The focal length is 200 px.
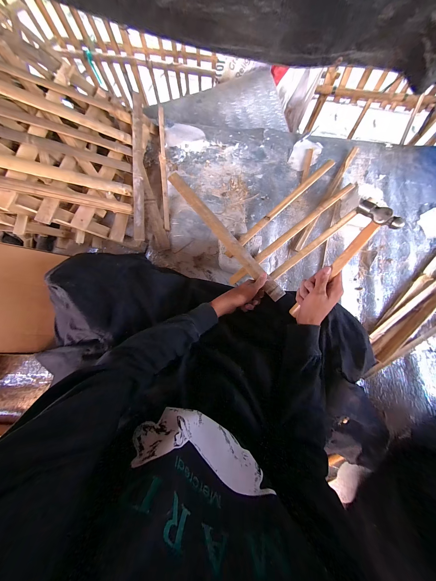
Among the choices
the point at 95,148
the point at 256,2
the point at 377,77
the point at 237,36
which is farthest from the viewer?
the point at 377,77

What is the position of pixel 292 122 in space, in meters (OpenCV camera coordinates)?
(0.429, -0.976, 1.168)

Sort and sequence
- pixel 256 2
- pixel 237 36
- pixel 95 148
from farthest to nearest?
1. pixel 237 36
2. pixel 256 2
3. pixel 95 148

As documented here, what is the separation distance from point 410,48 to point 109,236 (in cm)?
140.3

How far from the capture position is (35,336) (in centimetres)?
48.9

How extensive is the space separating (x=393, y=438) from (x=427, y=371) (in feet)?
0.69

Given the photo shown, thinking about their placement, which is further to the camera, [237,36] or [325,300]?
[237,36]

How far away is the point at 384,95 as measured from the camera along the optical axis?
1.08 meters

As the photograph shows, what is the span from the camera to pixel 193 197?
0.62 m

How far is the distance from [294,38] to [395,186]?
789 millimetres

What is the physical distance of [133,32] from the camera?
3.493ft

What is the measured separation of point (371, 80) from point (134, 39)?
1.28 m

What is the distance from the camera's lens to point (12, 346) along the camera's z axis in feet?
1.52

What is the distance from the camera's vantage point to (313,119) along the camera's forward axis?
4.216ft

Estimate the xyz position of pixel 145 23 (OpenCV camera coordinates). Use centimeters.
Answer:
(-36.6, -135.1, 101.8)

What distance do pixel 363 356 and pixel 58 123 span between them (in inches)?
38.65

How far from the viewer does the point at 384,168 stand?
74.9 cm

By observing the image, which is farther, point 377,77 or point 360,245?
point 377,77

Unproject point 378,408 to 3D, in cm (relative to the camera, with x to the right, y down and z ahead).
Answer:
(43.0, 31.8, 54.1)

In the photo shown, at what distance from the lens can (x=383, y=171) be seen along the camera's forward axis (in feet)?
2.45

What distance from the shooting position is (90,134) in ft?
2.04

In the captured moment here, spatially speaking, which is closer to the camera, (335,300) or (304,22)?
(335,300)

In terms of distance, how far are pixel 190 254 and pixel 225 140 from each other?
19.46 inches
